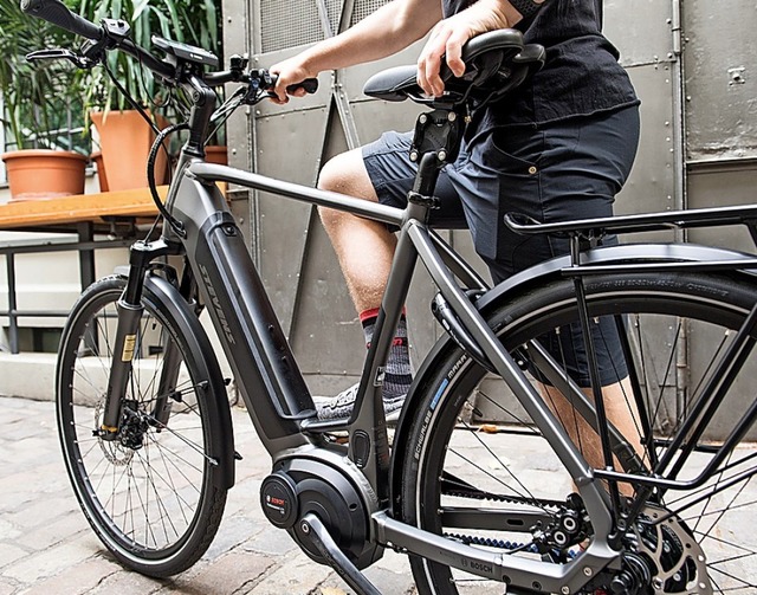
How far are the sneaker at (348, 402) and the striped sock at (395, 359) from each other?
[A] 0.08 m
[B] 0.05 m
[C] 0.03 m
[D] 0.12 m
[D] 0.12 m
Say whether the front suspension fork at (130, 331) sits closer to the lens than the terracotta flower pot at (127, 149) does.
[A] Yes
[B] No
[A] Yes
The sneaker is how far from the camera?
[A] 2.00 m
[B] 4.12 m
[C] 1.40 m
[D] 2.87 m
[A] 2.00 m
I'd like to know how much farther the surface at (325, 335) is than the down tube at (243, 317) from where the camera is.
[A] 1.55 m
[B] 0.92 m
[A] 1.55 m
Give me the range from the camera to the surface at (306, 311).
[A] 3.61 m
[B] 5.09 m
[A] 3.61 m
